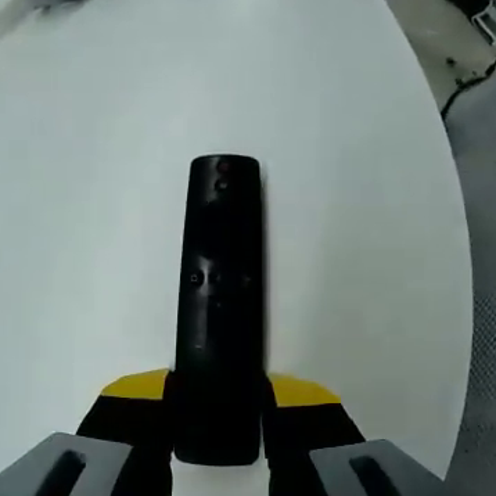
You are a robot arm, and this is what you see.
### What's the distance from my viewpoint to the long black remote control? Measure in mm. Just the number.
105

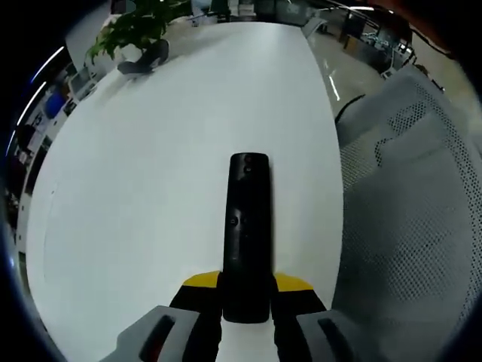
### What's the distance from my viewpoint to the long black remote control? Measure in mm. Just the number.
106

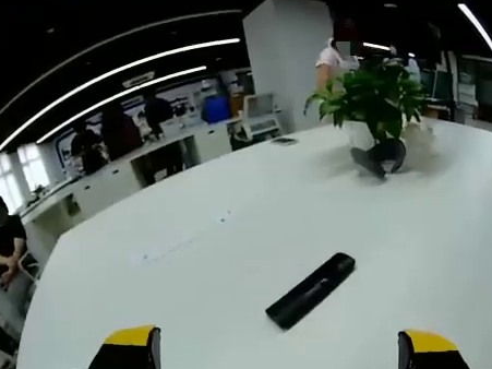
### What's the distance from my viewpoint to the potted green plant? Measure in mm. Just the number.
534

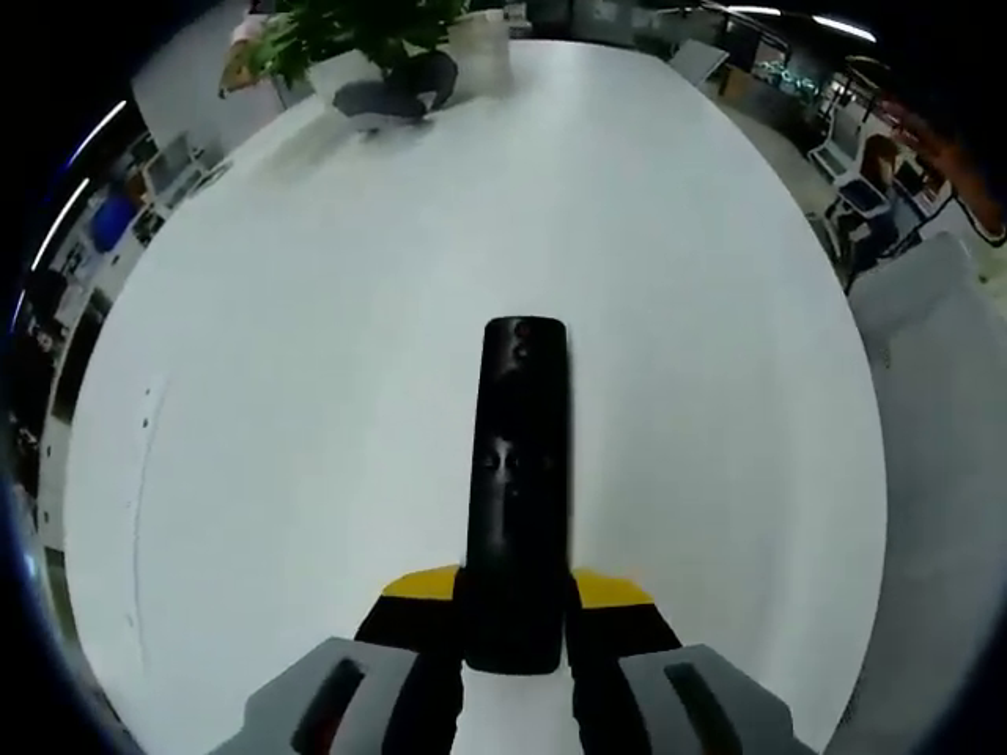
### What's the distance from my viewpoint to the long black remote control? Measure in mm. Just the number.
103

